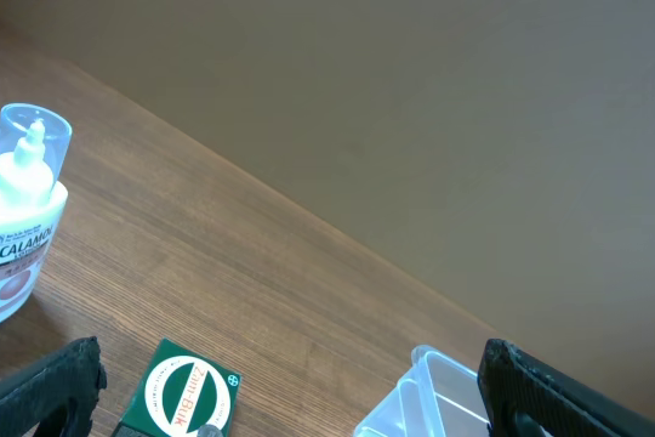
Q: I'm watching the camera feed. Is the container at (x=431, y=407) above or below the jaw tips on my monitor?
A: Below.
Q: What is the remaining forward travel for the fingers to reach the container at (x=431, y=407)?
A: Around 96mm.
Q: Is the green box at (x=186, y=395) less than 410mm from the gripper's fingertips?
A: Yep.
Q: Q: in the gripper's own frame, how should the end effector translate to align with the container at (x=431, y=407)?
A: Right 86mm, then down 139mm.
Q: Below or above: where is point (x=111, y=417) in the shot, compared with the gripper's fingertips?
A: Below.
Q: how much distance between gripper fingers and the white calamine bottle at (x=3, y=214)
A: Around 168mm.
